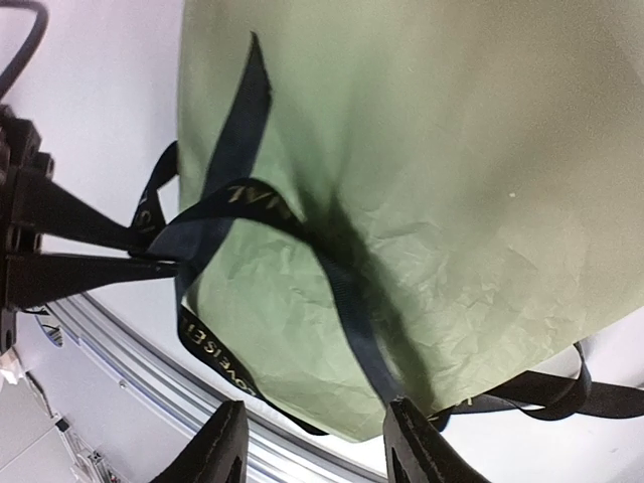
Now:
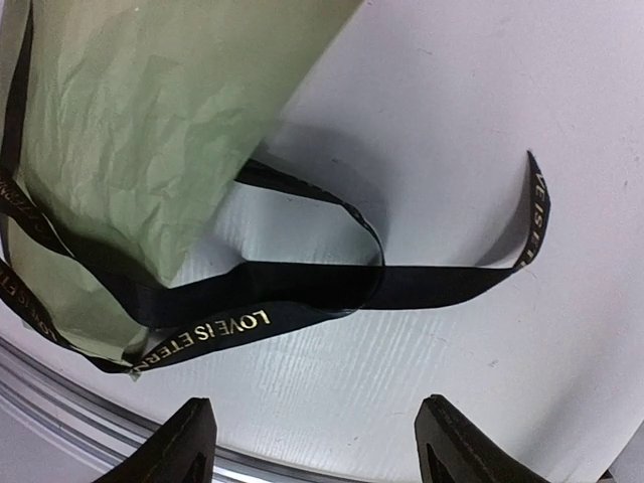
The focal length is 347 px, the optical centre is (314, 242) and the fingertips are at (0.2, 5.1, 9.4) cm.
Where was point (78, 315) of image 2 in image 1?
[298, 393]
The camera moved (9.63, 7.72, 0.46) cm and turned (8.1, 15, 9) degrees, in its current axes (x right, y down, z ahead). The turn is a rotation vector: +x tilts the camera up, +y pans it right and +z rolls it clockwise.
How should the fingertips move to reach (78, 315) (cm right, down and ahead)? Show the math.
Match in image 1: (298, 393)
Lens distortion: large, but it has little effect on this depth
With the camera's turn undone = (298, 393) rotated by (-8.1, -15, -9) degrees = (230, 472)
Disparity in y = 472 - 315 = 157 px
Pixels from centre = 472 - 242 = 230 px
Depth = (focal length · move down - pixels from centre · move ahead) / disparity = (347 · 7.72 - 230 · 0.46) / 157 = (2678.84 - 105.8) / 157 = 2573.04 / 157 = 16.4 cm
Right of the camera ≈ -13.5 cm
Down from the camera ≈ 4.2 cm
Offset = (right, down, depth) - fingertips = (-13.5, 4.2, 16.4) - (0.2, 5.1, 9.4) = (-13.7, -0.9, 7.0) cm
Between the fingers? no
